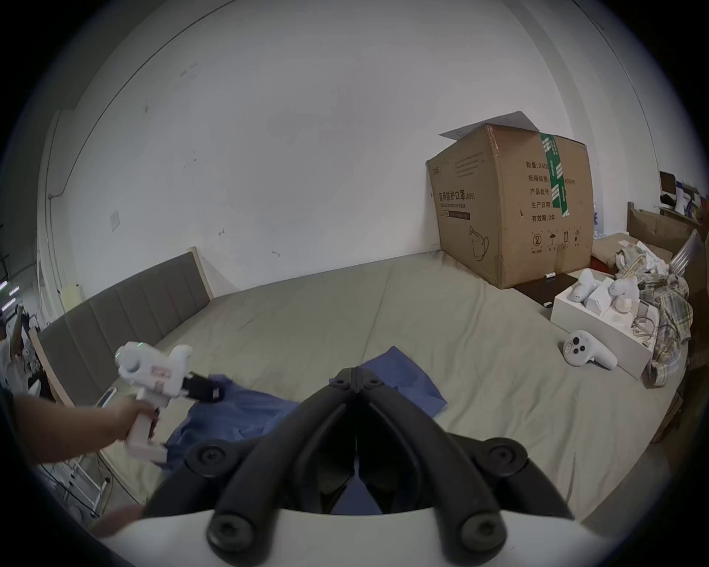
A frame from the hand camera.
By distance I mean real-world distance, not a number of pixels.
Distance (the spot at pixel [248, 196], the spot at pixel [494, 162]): 117.5 cm
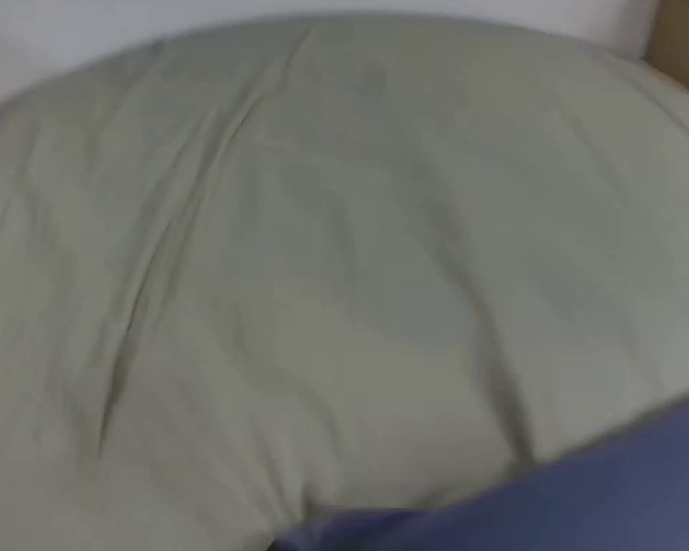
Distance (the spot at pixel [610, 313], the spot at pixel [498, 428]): 8.6 cm
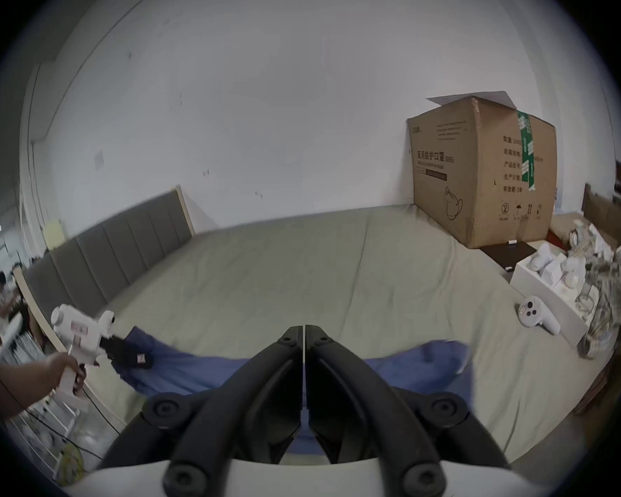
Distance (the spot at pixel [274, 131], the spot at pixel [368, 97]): 56.1 cm
